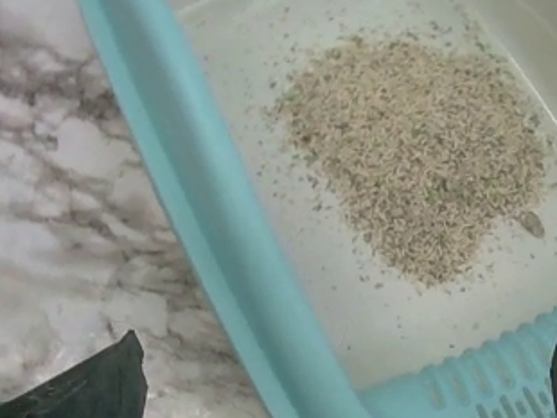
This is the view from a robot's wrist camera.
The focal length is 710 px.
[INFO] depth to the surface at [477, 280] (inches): 19.1
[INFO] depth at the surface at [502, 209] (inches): 20.0
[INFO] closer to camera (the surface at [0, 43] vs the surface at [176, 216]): surface at [176, 216]
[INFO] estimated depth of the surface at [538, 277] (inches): 19.1
